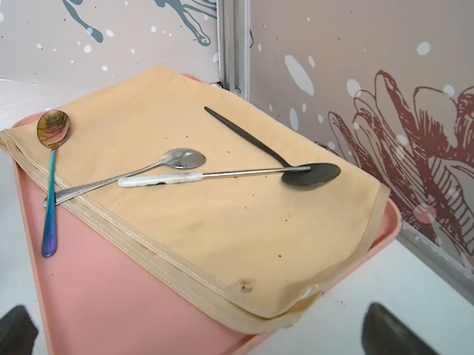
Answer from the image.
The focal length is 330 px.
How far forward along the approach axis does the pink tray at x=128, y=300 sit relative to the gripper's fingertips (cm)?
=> The axial distance from the jaws to the pink tray at x=128, y=300 is 9.1 centimetres.
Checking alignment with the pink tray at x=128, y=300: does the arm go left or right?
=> With respect to the fingers, the pink tray at x=128, y=300 is located on the left.
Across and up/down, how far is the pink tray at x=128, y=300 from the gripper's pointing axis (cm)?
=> In the gripper's own frame, pointing the fingers straight at the pink tray at x=128, y=300 calls for a shift of 4.6 centimetres left and 10.9 centimetres down.
